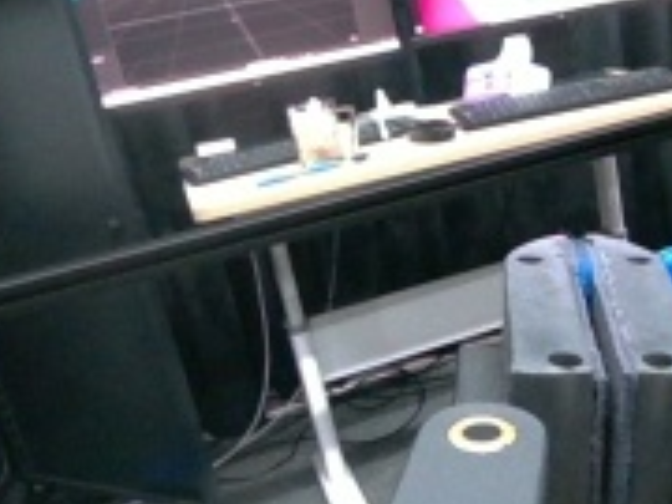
(1) How far do you reckon the black bar at (266, 237) is from the keyboard at (565, 98), in m?
Solution: Around 0.64 m
(2) How far do you reckon point (72, 125) is from point (225, 28), in m?
Solution: Around 0.31 m
(3) How far do you reckon point (162, 128) is from point (54, 330), in m?
Solution: Around 0.50 m
(4) How far do you reckon point (494, 244) is from point (513, 35), in m?
Solution: Around 0.67 m
(5) Depth check: which is nearer the camera, the black bar at (266, 237) or the keyboard at (565, 98)?
Solution: The black bar
